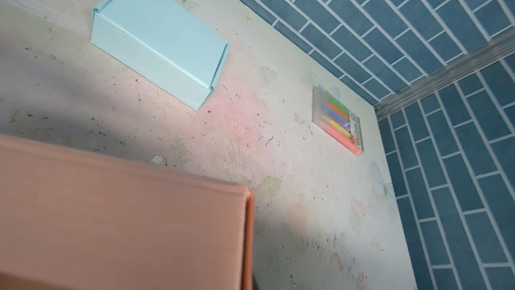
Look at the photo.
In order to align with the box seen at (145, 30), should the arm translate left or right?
left

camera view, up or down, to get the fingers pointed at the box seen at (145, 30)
up

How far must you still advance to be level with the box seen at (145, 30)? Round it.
around 24cm

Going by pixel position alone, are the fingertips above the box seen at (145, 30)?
no

